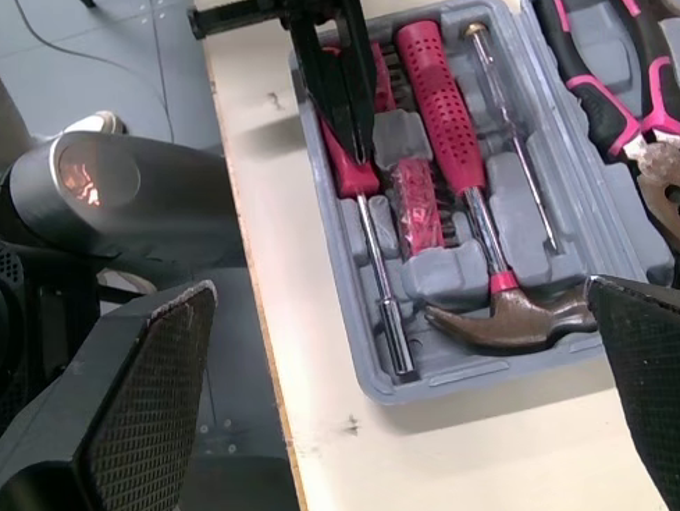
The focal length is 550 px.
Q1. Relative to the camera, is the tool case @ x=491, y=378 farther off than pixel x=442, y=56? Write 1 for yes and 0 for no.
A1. 0

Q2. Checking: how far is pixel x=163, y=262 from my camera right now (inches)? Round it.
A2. roughly 18 inches

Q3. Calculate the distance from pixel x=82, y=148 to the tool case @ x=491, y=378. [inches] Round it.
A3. roughly 12 inches

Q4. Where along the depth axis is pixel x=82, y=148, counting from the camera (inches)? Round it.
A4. roughly 15 inches

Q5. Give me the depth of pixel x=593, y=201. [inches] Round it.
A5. roughly 10 inches

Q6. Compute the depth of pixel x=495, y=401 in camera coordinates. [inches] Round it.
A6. roughly 9 inches

